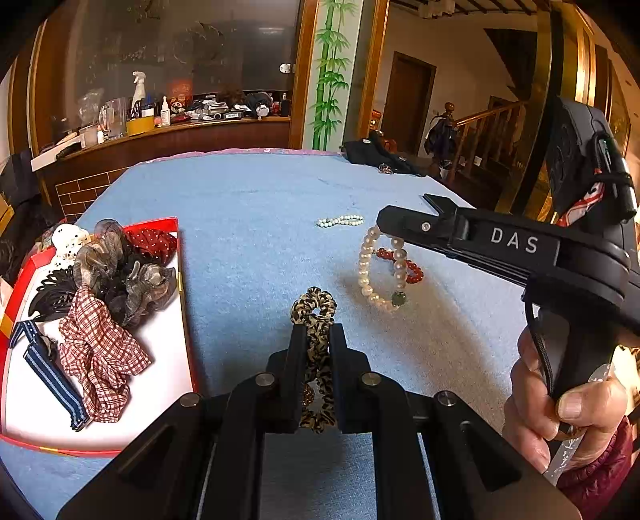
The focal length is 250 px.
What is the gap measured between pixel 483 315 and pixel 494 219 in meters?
0.23

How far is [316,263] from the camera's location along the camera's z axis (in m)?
0.28

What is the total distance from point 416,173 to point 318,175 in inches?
12.44

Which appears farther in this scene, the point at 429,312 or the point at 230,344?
the point at 429,312

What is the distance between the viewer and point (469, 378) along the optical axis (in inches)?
7.11

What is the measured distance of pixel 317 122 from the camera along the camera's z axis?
90.0 cm

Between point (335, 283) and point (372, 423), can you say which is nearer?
point (372, 423)

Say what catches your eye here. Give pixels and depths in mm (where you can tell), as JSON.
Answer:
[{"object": "leopard scrunchie", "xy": [314, 310]}, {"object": "table", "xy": [248, 224], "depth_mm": 332}, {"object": "pearl bracelet", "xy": [380, 276]}, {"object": "red-rimmed tray", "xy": [182, 280]}]

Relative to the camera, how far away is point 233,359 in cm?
17.9

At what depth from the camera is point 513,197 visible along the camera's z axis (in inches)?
57.65

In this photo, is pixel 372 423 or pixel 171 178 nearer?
pixel 372 423

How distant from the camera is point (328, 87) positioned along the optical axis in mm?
803

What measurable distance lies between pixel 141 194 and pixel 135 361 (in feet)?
1.32

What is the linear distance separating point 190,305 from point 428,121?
5271 millimetres

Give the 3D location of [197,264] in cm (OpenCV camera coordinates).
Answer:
(-13.8, -0.4, 25.7)

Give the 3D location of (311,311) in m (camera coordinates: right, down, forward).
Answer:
(-0.004, 0.024, 0.133)

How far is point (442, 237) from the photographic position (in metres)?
0.12

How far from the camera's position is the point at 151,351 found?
164mm
